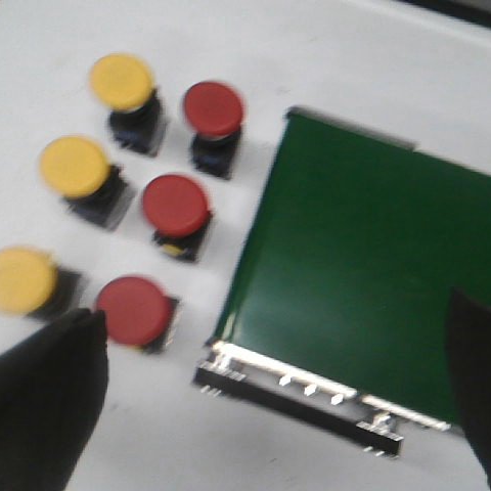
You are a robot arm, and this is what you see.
<question>What is the current distance between the fingertips and the yellow button at pixel (121, 77) (inches)? Tell me briefly.</question>
<answer>I estimate 9.4 inches.</answer>
<question>Is the arm lined up on the red button at pixel (214, 109), give or take 0.9 inches? Yes or no?</question>
<answer>no</answer>
<question>how far till the fingertips are even with the yellow mushroom-capped pushbutton at pixel (75, 166)
Use inches. Tell me briefly.</question>
<answer>Estimated 7.2 inches.</answer>
